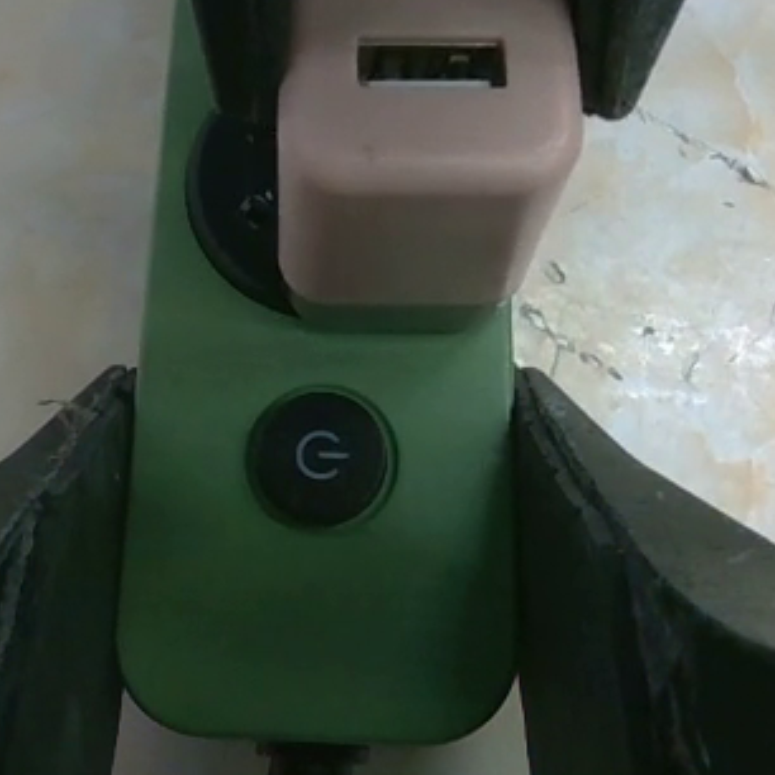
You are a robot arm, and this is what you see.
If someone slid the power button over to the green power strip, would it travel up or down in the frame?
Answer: down
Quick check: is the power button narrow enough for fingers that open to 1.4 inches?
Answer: yes
